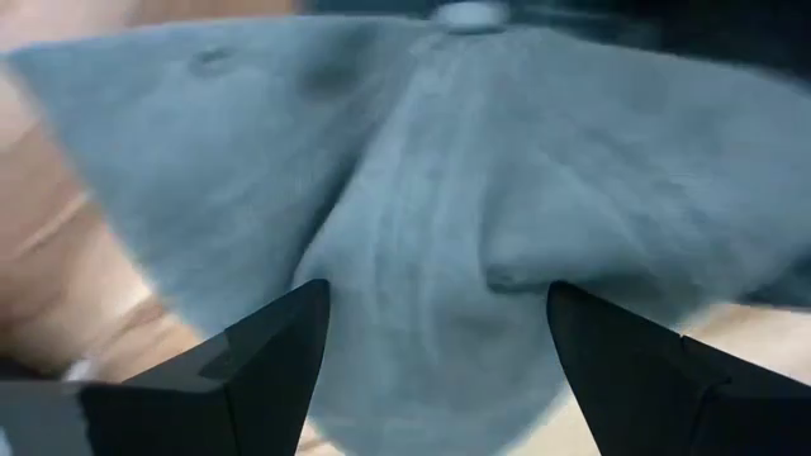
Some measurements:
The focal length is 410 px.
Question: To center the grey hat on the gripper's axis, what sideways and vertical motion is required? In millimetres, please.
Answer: left by 7, then up by 34

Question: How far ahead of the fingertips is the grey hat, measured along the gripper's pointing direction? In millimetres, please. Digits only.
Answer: 18

